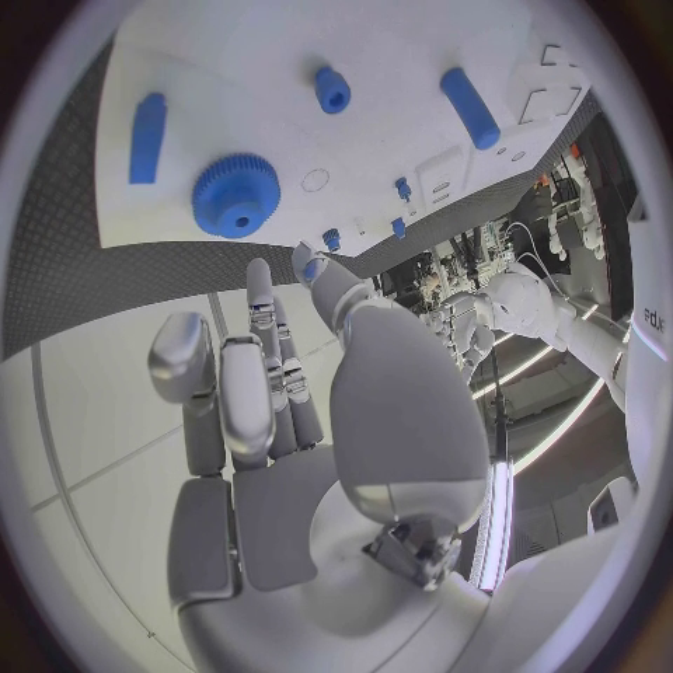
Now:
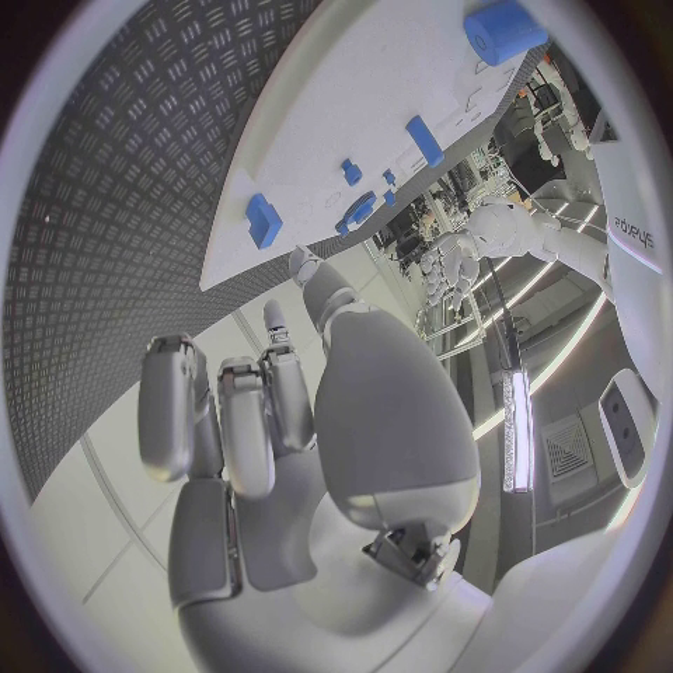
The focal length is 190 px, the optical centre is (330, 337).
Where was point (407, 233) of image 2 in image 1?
[408, 288]
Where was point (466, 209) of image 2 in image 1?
[474, 279]
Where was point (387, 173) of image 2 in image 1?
[402, 182]
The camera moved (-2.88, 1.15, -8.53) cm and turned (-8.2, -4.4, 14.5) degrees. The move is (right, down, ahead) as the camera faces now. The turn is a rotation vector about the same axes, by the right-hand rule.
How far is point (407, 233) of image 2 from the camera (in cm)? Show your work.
Match in image 1: (408, 288)
Lens distortion: too large to triangulate
Depth ≈ 175.6 cm
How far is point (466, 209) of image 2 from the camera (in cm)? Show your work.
Match in image 1: (474, 279)
Lens distortion: too large to triangulate
Depth ≈ 66.2 cm
